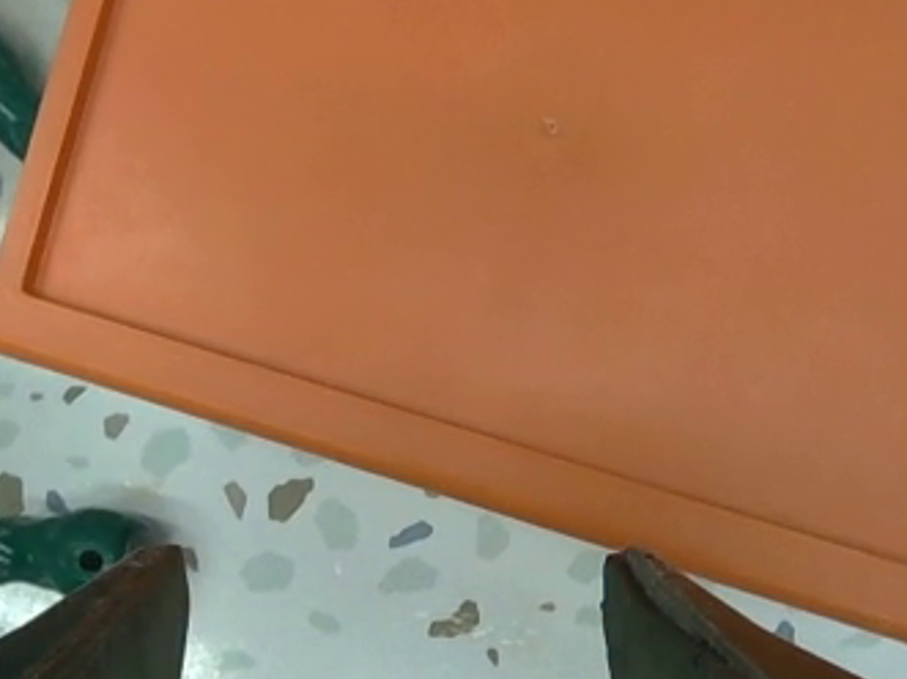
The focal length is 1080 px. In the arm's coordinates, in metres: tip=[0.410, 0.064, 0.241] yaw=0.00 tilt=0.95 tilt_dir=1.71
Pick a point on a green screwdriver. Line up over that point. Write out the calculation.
Green screwdriver: pixel (58, 554)
Where the gripper would land: (517, 526)
Gap right in the image: about -0.155 m
Gap up in the image: about -0.010 m
Image right, in the arm's axes = (cos(yaw), sin(yaw)) = (cos(0.00), sin(0.00)) = (1.000, 0.000)
Image up, in the arm's axes = (-sin(yaw), cos(yaw)) = (0.000, 1.000)
Move = gap right * image right + gap up * image up = -0.155 * (1.000, 0.000) + (-0.010) * (0.000, 1.000) = (-0.155, -0.010) m
Target = tip + move = (0.410, 0.064) + (-0.155, -0.010) = (0.255, 0.054) m
Distance to move = sqrt((-0.155)^2 + (-0.010)^2) = 0.155 m
Lined up before moving (within 0.02 m)? 0.155 >= 0.02, so no
